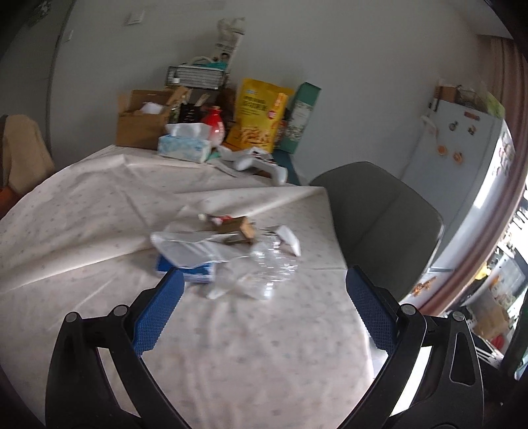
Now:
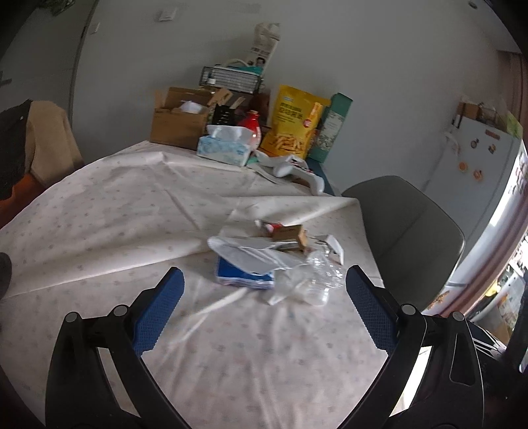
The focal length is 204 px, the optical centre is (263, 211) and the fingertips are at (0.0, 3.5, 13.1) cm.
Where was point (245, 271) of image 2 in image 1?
[177, 265]
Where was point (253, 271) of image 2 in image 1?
[185, 264]
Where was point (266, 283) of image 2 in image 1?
[204, 277]
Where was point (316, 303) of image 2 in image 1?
[259, 297]
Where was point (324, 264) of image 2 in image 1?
[265, 256]
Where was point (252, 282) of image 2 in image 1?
[190, 276]
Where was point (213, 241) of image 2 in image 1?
[155, 236]
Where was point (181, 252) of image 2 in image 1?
[127, 249]
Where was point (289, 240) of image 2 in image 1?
[232, 232]
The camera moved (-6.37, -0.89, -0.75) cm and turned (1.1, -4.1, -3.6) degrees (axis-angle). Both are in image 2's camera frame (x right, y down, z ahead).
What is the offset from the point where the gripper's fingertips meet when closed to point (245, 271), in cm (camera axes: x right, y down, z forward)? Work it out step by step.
Match in image 1: (177, 265)
Lens distortion: too large to triangulate
Estimated depth ≈ 21.4 cm
Right of the camera ≈ -2.0 cm
Down from the camera ≈ 6.6 cm
From the fingertips = (right, down, depth) - fingertips = (-2.0, 6.6, 21.4) - (0.0, 3.5, 13.1) = (-2.0, 3.1, 8.3) cm
Would the fingertips close on that exact spot? no
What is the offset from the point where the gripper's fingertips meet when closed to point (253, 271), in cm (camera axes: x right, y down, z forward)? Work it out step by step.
Match in image 1: (185, 264)
Lens distortion: too large to triangulate
Estimated depth ≈ 21.8 cm
Right of the camera ≈ -1.1 cm
Down from the camera ≈ 6.6 cm
From the fingertips = (right, down, depth) - fingertips = (-1.1, 6.6, 21.8) - (0.0, 3.5, 13.1) = (-1.1, 3.1, 8.7) cm
Would the fingertips close on that exact spot? no
